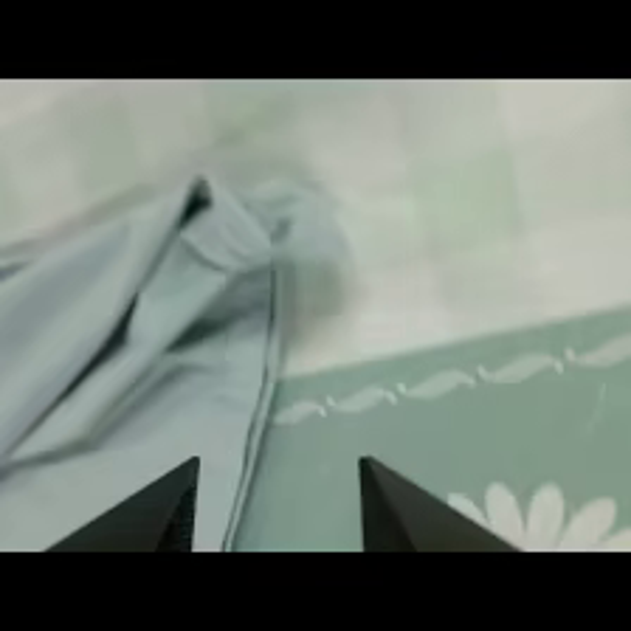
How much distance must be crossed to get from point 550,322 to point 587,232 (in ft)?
0.128

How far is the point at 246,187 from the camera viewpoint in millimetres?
306

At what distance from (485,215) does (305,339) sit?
0.327 ft

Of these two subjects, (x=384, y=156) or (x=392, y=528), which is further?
(x=384, y=156)

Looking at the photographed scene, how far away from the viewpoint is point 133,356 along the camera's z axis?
1.085ft

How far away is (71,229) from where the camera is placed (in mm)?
346

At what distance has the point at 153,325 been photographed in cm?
32.4

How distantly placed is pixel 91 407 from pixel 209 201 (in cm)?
12.6

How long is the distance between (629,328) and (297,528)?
185mm

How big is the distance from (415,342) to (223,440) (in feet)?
0.379

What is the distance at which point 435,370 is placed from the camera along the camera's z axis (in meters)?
0.293

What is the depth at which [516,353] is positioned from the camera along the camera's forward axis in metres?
0.280

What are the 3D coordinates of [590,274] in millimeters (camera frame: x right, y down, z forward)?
(129, -31, 263)

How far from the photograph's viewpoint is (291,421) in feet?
1.074

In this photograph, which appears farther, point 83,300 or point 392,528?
point 83,300

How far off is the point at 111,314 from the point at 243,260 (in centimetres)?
7.6

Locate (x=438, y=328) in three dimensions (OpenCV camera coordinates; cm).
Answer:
(7.3, -1.0, 28.9)

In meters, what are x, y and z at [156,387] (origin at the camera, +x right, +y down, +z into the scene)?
(-0.062, 0.020, 0.343)

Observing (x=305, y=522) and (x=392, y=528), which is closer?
(x=392, y=528)

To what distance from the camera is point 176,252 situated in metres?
0.316

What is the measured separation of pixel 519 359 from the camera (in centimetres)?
28.0
